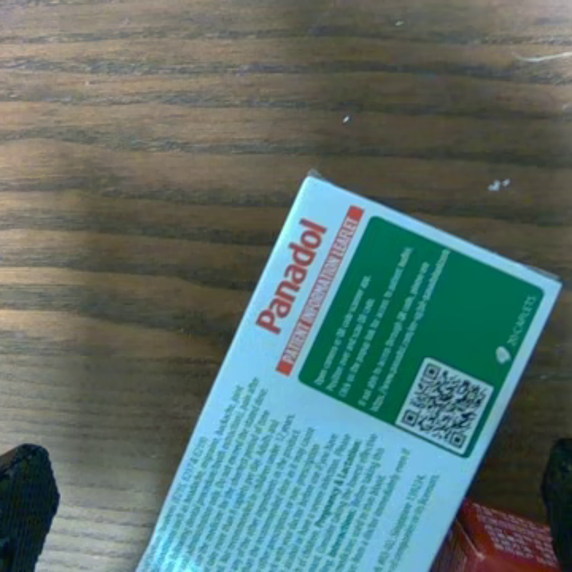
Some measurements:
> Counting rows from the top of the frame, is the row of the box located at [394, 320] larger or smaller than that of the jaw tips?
smaller
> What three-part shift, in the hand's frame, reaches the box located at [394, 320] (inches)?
right by 0.8; up by 1.0; forward by 0.5
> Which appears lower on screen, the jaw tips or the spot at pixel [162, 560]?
the spot at pixel [162, 560]
